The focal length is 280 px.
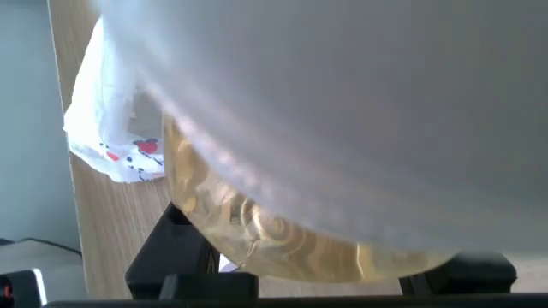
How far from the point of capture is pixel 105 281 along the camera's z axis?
0.283 m

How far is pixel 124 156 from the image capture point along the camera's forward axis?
28.6 cm

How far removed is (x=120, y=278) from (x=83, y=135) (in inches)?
6.56

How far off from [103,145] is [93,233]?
4.04 inches

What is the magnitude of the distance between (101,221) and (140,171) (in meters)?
0.082

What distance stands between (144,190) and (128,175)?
47mm

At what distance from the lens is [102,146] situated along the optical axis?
0.282 meters

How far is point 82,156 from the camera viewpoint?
1.077 ft

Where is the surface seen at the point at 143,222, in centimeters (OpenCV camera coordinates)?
(-15.2, 8.0, 32.7)

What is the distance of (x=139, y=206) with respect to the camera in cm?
33.7

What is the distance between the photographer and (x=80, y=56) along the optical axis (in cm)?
46.5

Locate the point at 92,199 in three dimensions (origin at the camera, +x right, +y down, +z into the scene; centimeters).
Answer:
(-21.3, 5.4, 32.7)

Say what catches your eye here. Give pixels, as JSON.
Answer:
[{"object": "bottle", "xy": [299, 239]}, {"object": "bag", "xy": [111, 128]}]

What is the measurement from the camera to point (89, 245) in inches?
11.73

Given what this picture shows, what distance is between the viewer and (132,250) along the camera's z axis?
30.6 cm
